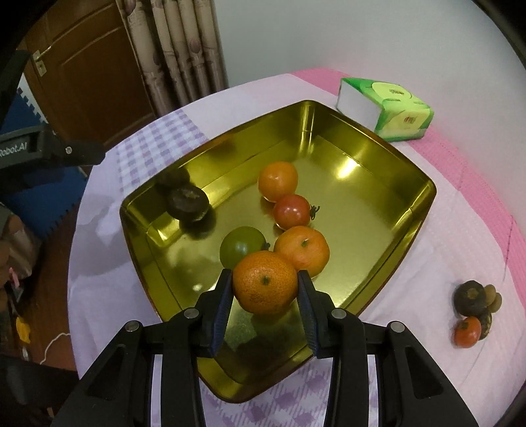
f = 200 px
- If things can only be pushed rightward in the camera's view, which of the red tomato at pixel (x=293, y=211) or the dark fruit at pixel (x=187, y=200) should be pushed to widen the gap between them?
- The red tomato
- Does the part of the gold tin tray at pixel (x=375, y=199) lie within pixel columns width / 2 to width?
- Yes
